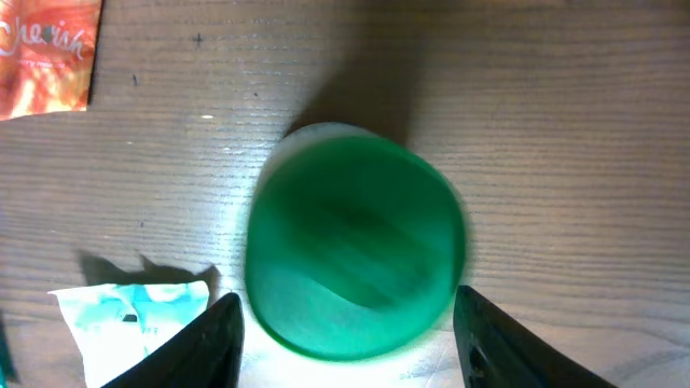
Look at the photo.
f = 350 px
Prompt: To point directly at the green-lidded bottle seen at (358,233), which way does the arm need to shift in the wrist camera view, upward or downward?
Response: up

Prompt: How far away along the pointing direction is the green-lidded bottle seen at (358,233) from the gripper fingertips? Answer in centimeters. Just the number.
Response: 0.8

